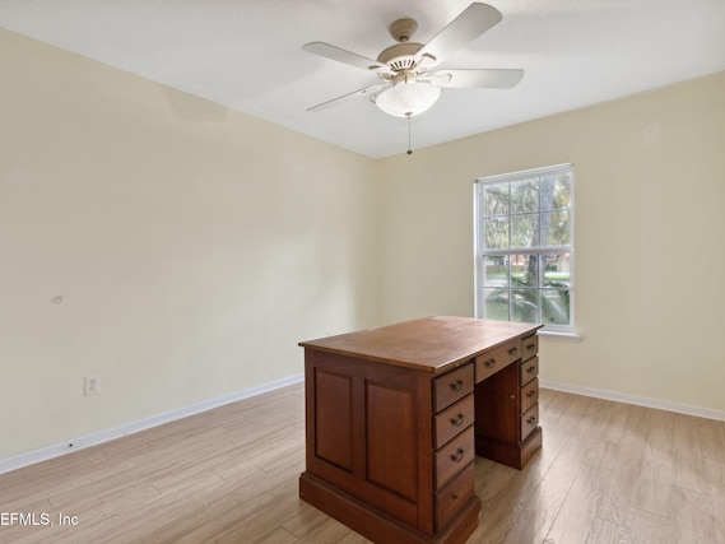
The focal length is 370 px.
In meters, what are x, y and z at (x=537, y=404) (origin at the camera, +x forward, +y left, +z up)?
(2.33, -1.08, -0.82)

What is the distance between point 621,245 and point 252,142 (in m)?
3.26

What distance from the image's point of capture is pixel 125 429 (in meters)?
2.45

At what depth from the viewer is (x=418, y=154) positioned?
432cm

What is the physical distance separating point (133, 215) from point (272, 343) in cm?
160

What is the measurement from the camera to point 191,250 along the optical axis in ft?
9.30

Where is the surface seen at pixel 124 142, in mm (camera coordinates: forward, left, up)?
(2463, 1655, 900)

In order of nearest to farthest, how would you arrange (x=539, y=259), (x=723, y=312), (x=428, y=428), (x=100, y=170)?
(x=428, y=428), (x=100, y=170), (x=723, y=312), (x=539, y=259)

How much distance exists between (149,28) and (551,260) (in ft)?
11.6

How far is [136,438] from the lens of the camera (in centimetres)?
240

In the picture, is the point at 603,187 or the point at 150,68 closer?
the point at 150,68

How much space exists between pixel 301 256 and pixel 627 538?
304 cm

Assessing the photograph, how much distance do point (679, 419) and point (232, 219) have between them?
3.76 metres

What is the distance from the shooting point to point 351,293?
4342mm

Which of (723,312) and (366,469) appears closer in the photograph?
(366,469)

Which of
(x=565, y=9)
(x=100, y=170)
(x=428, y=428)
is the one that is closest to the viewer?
(x=428, y=428)

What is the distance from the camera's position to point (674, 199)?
2.92 meters

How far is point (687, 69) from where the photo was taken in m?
2.67

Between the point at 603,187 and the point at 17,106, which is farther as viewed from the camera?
the point at 603,187

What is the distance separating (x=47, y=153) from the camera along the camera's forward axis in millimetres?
2133

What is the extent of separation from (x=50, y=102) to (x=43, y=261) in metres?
0.97

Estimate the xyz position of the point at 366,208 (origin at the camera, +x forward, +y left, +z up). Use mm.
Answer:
(4550, -37, 789)

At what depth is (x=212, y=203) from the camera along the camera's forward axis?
2.96 m
